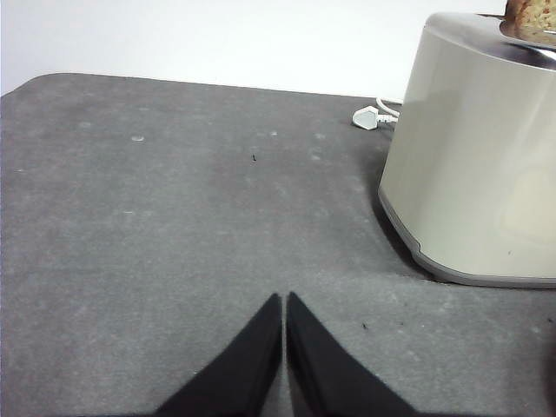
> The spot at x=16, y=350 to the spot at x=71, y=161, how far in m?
Approx. 0.248 m
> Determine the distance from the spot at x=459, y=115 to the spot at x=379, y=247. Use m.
Approx. 0.138 m
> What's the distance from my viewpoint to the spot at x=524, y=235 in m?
Approx. 0.279 m
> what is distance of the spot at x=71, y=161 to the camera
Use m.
Approx. 0.430 m
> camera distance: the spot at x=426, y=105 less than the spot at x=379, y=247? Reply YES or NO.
YES
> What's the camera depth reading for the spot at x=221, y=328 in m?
Approx. 0.263 m
